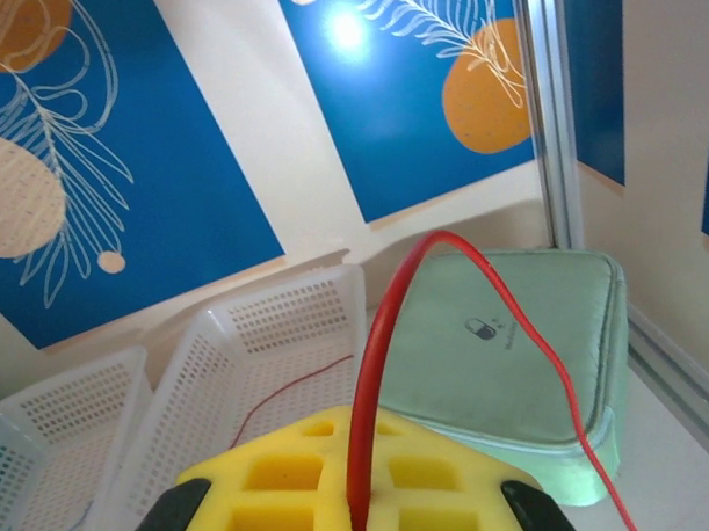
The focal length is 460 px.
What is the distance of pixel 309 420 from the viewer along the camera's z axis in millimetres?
84

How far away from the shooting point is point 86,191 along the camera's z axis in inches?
22.69

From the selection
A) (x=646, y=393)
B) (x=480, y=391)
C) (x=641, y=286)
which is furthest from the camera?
(x=641, y=286)

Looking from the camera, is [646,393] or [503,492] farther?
[646,393]

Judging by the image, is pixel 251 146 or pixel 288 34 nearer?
pixel 288 34

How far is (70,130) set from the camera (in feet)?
1.759

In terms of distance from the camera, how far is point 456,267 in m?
0.558

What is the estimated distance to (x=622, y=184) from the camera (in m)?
0.517

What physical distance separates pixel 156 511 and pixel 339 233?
60.4cm

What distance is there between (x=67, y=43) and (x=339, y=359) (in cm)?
49.1

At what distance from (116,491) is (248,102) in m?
0.444

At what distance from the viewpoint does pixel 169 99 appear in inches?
21.00

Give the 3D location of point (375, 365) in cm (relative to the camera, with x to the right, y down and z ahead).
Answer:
(0.3, 1.6, 7.3)

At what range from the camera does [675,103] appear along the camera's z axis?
1.291 ft

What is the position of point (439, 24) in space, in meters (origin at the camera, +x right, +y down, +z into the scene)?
(0.099, -0.281, 0.530)

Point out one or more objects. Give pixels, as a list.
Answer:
- red cable (381, 336)

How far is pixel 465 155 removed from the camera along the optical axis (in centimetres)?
61.9

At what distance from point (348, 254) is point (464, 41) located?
0.317 metres
